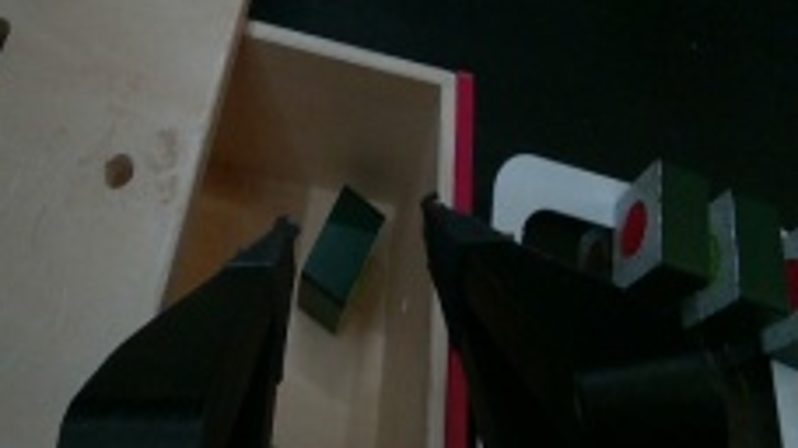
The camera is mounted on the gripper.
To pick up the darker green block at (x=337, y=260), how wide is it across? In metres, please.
0.022 m
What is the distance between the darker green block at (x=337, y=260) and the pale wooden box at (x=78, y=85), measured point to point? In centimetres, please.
10.7 cm
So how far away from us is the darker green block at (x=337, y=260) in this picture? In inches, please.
8.8 in
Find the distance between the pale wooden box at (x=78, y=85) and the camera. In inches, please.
6.6 in
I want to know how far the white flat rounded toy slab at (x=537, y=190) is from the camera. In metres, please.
0.257 m
